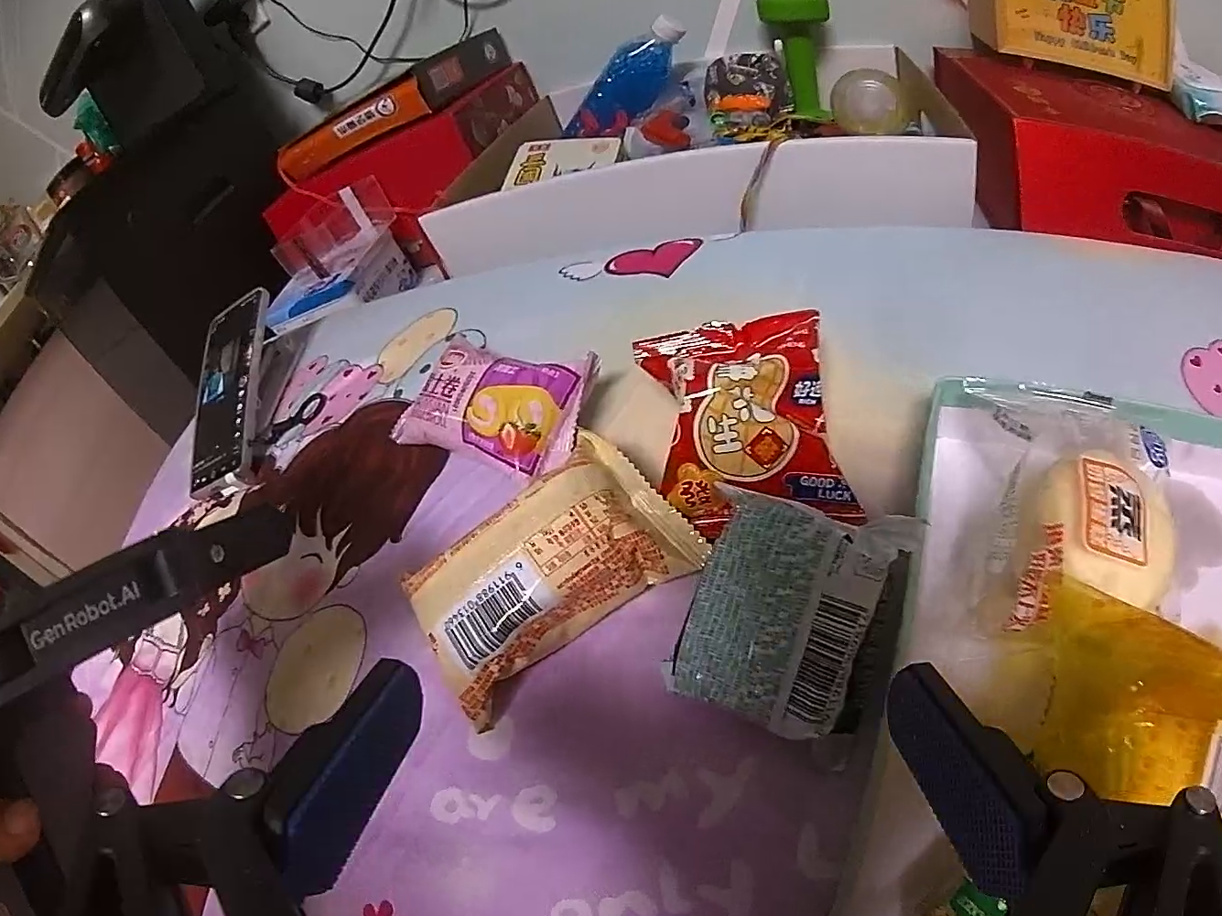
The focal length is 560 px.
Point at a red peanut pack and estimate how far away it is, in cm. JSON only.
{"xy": [746, 422], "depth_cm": 17.7}
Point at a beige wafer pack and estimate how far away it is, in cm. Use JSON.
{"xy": [547, 580], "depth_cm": 16.6}
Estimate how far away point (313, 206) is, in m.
0.494
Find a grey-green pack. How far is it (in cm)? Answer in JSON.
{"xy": [778, 632], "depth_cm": 14.3}
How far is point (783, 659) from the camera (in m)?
0.141
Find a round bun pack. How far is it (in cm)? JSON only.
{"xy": [1097, 531], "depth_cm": 11.4}
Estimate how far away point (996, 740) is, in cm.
7.3
